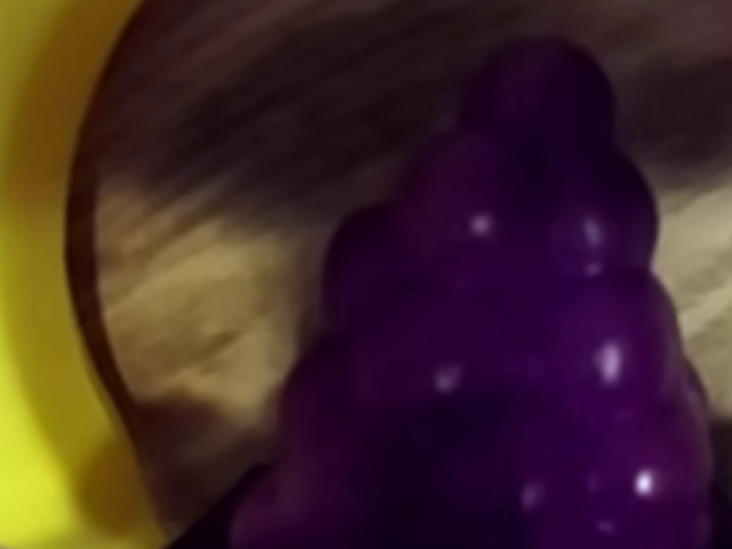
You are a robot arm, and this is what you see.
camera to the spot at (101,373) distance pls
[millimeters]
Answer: 145 mm
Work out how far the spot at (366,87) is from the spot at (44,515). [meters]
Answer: 0.088 m
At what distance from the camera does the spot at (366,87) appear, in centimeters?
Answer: 11.8 cm
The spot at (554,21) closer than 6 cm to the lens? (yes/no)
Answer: No
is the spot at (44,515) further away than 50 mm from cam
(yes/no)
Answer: Yes
